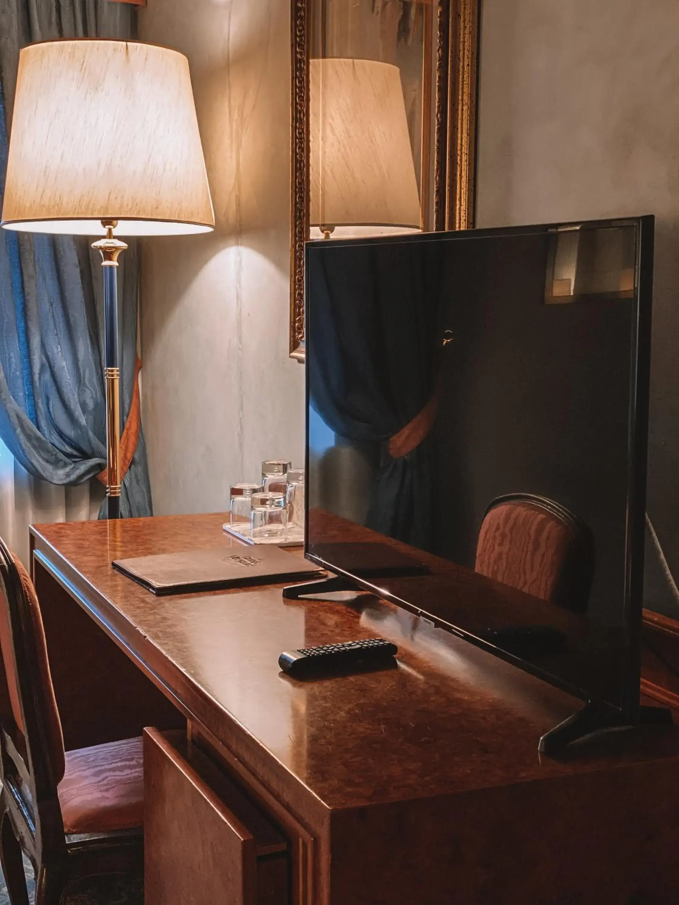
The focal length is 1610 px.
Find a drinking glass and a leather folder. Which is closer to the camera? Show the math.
Drinking glass: pixel (295, 499), depth: about 271.2 cm
Leather folder: pixel (215, 569), depth: about 233.3 cm
Depths: 233.3 < 271.2
Answer: leather folder
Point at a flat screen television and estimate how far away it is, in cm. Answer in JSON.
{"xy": [490, 441], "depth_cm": 185.3}
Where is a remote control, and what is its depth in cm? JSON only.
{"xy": [336, 656], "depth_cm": 190.2}
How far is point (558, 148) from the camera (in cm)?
212.4
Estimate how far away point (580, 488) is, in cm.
171.8
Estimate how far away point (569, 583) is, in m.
1.74
